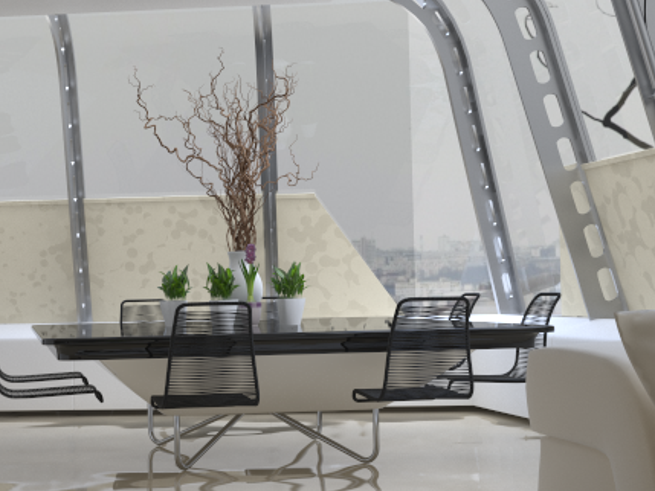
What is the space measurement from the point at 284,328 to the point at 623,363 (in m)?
4.82

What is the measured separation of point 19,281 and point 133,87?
6.10 ft

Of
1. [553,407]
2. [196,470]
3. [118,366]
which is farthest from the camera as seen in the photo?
[196,470]

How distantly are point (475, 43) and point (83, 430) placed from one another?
159 inches

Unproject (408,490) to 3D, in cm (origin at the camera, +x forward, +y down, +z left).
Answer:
(646, 116, -38)

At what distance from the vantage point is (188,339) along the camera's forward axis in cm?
627

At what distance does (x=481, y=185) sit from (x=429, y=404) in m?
1.76

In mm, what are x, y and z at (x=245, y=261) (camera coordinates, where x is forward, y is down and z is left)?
(7946, 94, 486)

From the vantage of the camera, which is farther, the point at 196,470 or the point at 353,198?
the point at 353,198

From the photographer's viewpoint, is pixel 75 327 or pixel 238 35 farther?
pixel 238 35

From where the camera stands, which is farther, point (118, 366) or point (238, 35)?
point (238, 35)

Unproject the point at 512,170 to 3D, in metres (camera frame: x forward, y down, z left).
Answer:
(10.28, -0.56, -1.36)

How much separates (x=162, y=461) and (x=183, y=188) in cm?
356

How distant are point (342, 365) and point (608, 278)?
2917 mm

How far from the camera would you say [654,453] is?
2157 millimetres

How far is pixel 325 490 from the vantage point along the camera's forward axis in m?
6.48

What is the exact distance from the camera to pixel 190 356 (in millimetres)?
5961

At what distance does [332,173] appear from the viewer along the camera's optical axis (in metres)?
10.7

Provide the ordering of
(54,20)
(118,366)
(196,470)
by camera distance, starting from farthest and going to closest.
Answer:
(54,20) > (196,470) > (118,366)

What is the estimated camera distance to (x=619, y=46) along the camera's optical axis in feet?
26.8

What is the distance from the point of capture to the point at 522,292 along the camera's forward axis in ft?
35.5

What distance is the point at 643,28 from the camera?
24.0 ft

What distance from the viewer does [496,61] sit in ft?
32.6
